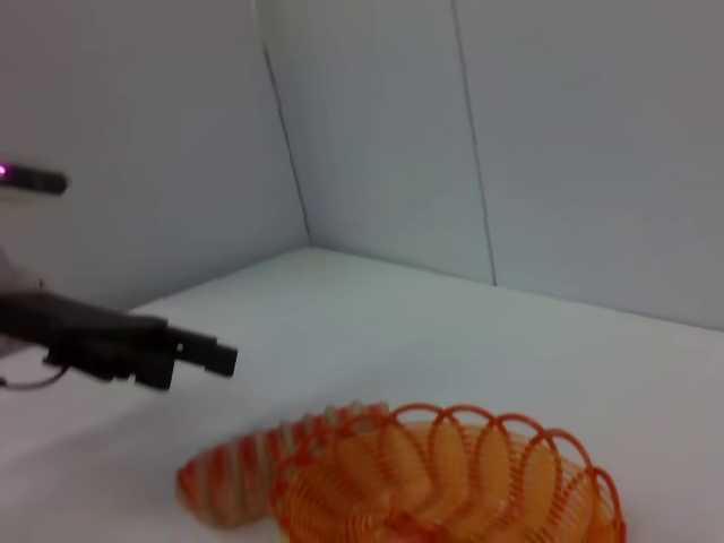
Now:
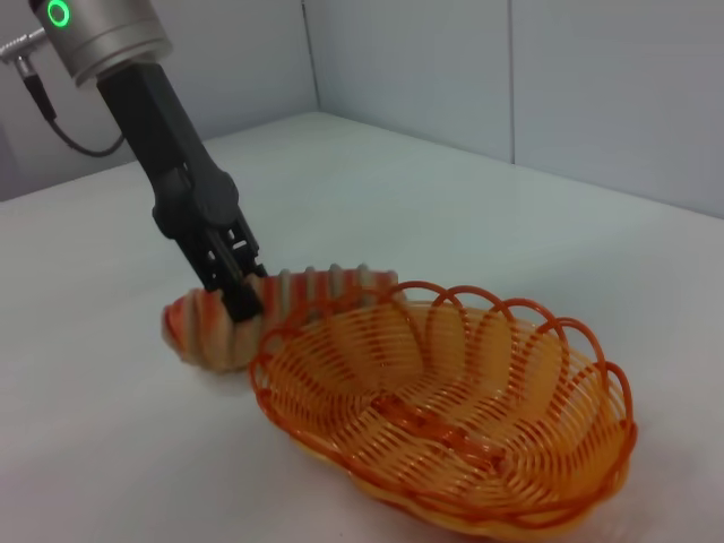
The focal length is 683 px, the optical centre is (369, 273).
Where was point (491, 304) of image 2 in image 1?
[486, 420]
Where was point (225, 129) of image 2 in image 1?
[223, 267]
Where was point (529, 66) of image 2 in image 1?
[500, 199]
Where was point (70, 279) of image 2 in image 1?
[84, 422]
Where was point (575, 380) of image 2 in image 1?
[569, 487]
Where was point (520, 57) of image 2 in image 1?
[491, 191]
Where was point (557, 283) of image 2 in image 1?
[545, 395]
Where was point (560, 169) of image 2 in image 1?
[538, 288]
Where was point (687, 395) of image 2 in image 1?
[673, 494]
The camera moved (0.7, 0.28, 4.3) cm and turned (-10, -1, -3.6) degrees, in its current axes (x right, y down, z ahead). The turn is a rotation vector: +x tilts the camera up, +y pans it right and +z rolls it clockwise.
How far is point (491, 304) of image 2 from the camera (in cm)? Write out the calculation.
Match in image 1: (486, 420)
Lens distortion: small
Without the rotation = (486, 420) rotated by (10, 1, 3.6) degrees = (490, 306)
Disparity in y = 306 - 304 = 2 px, too small to triangulate
Estimated depth ≈ 44.8 cm
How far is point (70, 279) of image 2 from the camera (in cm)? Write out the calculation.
Match in image 1: (84, 422)
Lens distortion: small
Without the rotation = (84, 422) rotated by (10, 1, 3.6) degrees = (99, 283)
Disparity in x = 99 - 70 = 29 px
Pixels from centre = 99 - 369 = -270 px
Depth = (focal length · move right - pixels from centre · move ahead) / disparity = (683 · 0.7 - (-270) · 4.3) / 29 = (478.1 - (-1161)) / 29 = 1639.1 / 29 = 56.5 cm
